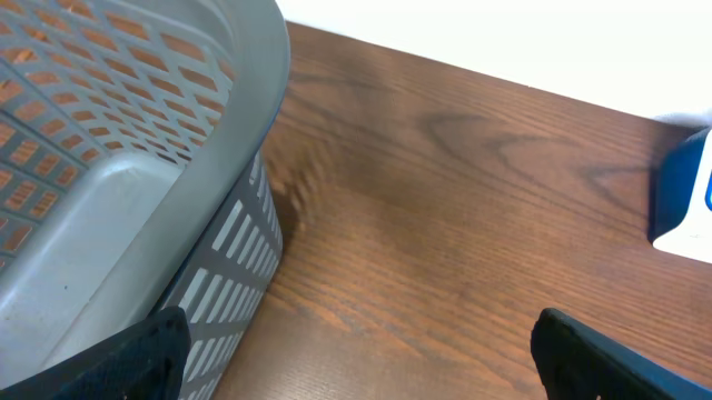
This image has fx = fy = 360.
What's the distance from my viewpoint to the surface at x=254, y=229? 24.5 centimeters
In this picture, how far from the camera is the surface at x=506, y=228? 40.1 centimeters
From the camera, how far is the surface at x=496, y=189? 41.7 centimeters
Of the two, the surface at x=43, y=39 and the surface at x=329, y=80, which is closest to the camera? the surface at x=43, y=39
